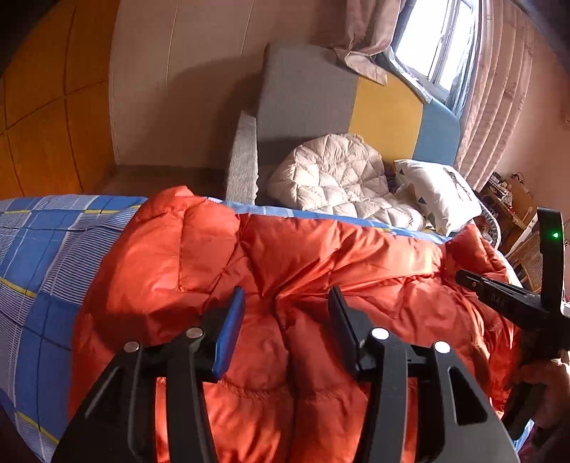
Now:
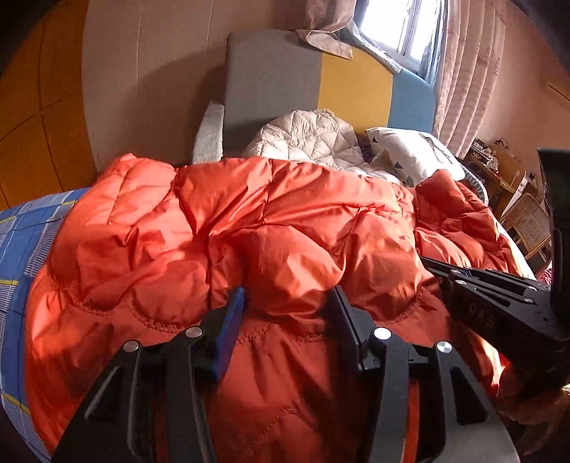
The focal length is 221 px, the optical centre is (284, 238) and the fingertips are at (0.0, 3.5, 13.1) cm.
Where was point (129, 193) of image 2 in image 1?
[194, 246]
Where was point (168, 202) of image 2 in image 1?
[238, 261]
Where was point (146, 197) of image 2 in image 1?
[214, 254]
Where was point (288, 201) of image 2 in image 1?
[353, 272]
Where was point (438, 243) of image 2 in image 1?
[461, 304]
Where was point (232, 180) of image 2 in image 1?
[305, 247]
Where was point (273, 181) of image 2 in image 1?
[340, 250]
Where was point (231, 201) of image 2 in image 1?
[302, 269]
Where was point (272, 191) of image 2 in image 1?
[338, 260]
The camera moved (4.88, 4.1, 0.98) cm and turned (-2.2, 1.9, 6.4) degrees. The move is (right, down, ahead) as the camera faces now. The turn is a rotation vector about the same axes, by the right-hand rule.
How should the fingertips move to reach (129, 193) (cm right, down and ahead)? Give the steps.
Same point in image 1: (194, 246)
Lens distortion: too large to triangulate
Depth ≈ 13.1 cm
Right of the camera ≈ -11.4 cm
Down from the camera ≈ -3.3 cm
Offset = (right, down, depth) - fingertips = (-11.4, -3.3, 13.1) - (0.0, 3.5, 13.1) = (-11.4, -6.8, 0.0) cm
Between the fingers? no
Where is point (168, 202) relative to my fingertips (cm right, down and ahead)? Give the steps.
Same point in image 1: (238, 261)
Lens distortion: too large to triangulate
Depth ≈ 14.4 cm
Right of the camera ≈ -8.5 cm
Down from the camera ≈ -2.6 cm
Offset = (right, down, depth) - fingertips = (-8.5, -2.6, 14.4) - (0.0, 3.5, 13.1) = (-8.5, -6.1, 1.3) cm
Between the fingers? no
